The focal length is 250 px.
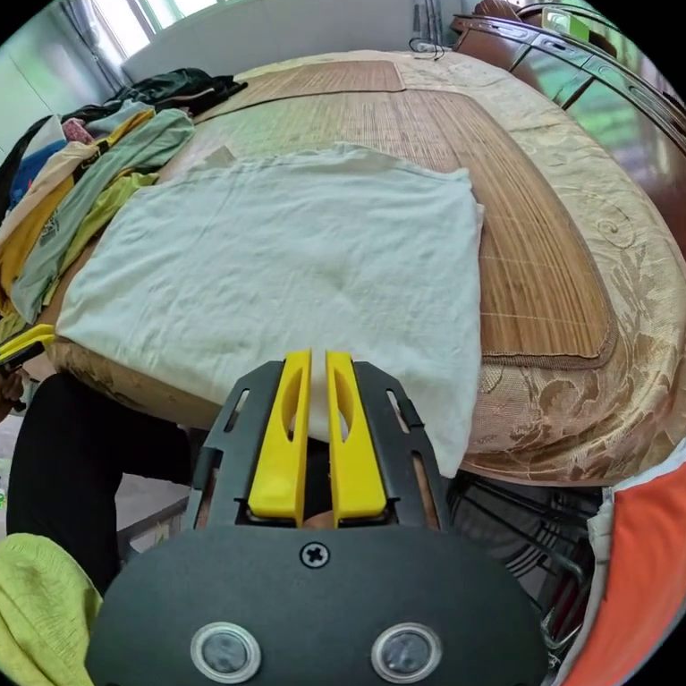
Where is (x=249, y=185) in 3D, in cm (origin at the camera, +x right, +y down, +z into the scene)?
(-12.8, -22.8, 30.3)

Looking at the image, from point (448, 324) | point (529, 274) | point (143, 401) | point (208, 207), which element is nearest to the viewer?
point (448, 324)

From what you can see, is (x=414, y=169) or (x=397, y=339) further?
(x=414, y=169)

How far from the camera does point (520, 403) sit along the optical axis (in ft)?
0.59

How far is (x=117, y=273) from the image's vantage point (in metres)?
0.28

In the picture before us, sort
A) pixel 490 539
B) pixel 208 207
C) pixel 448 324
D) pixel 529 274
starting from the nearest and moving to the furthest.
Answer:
1. pixel 448 324
2. pixel 529 274
3. pixel 208 207
4. pixel 490 539

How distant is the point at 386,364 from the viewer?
0.18m

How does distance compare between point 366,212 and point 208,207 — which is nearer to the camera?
point 366,212

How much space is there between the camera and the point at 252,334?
20.9cm

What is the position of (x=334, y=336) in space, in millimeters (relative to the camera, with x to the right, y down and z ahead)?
(-6, -5, 198)

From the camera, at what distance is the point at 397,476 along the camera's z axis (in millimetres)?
65

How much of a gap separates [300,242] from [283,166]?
16.8cm

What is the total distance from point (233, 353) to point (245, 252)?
118 mm

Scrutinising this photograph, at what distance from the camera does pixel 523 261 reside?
22.1 cm

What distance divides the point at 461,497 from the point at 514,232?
608mm

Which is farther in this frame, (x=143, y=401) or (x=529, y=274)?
(x=143, y=401)

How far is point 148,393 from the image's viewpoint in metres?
0.24

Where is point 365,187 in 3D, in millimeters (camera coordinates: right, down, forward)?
(30, -186, 270)

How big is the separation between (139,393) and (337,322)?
26.9 cm

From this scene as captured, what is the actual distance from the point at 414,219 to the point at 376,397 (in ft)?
0.69

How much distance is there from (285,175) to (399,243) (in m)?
0.20

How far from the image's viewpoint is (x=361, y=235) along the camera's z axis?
234 millimetres

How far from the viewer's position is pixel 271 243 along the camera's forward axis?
9.80 inches
